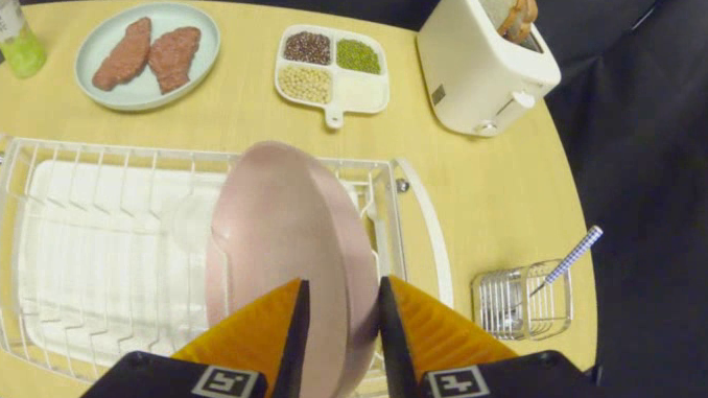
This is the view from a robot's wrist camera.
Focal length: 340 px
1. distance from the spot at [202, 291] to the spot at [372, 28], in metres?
0.533
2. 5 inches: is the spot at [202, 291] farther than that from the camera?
Yes.
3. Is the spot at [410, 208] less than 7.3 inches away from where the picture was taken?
No.
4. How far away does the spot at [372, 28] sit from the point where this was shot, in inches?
20.5
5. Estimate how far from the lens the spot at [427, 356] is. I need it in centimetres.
9.3
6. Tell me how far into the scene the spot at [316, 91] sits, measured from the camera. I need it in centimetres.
41.9
